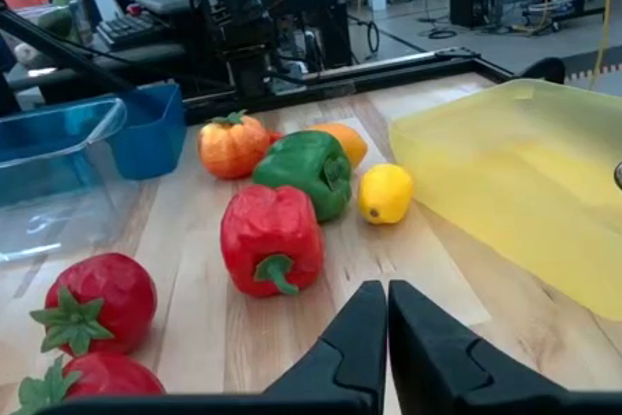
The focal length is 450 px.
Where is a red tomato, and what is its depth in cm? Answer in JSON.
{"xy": [108, 277], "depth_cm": 28.3}
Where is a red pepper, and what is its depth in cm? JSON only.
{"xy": [271, 231], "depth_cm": 29.8}
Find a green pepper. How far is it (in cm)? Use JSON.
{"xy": [304, 162], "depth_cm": 37.7}
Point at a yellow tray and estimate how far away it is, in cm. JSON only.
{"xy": [510, 154], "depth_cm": 47.7}
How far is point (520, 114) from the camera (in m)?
0.488
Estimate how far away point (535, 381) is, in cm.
6.1
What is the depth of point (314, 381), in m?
0.061
